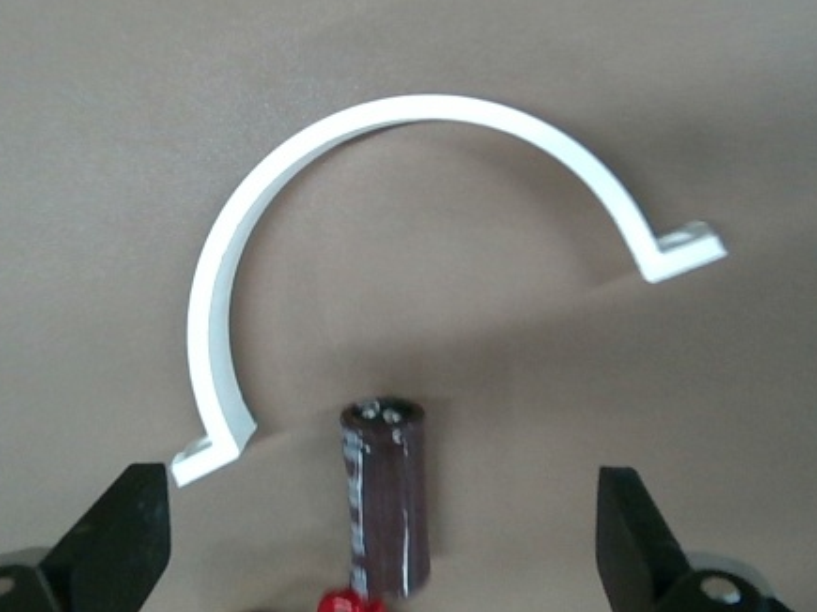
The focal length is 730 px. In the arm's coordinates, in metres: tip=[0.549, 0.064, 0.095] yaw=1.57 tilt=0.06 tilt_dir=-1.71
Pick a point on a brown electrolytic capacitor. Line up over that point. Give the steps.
Brown electrolytic capacitor: pixel (382, 428)
Where the gripper would land: (418, 381)
Error right in the picture ≈ -0.011 m
Error up in the picture ≈ -0.010 m
Picture right, in the arm's axes = (cos(yaw), sin(yaw)) = (cos(1.57), sin(1.57)) = (0.001, 1.000)
Picture up, in the arm's axes = (-sin(yaw), cos(yaw)) = (-1.000, 0.001)
Move = error right × picture right + error up × picture up = -0.011 × (0.001, 1.000) + (-0.010) × (-1.000, 0.001) = (0.010, -0.011) m
Target = tip + move = (0.549, 0.064) + (0.010, -0.011) = (0.559, 0.053) m
Length of the move = √(0.010² + (-0.011)²) = 0.015 m
Lined up before moving (within 0.02 m)? 0.015 < 0.02, so yes
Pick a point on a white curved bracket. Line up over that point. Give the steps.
White curved bracket: pixel (692, 246)
Where the gripper would land: (418, 381)
Error right in the picture ≈ 0.089 m
Error up in the picture ≈ 0.051 m
Picture right, in the arm's axes = (cos(yaw), sin(yaw)) = (cos(1.57), sin(1.57)) = (0.001, 1.000)
Picture up, in the arm's axes = (-sin(yaw), cos(yaw)) = (-1.000, 0.001)
Move = error right × picture right + error up × picture up = 0.089 × (0.001, 1.000) + 0.051 × (-1.000, 0.001) = (-0.051, 0.089) m
Target = tip + move = (0.549, 0.064) + (-0.051, 0.089) = (0.498, 0.153) m
Length of the move = √((-0.051)² + 0.089²) = 0.103 m
Lined up before moving (within 0.02 m)? 0.103 ≥ 0.02, so no
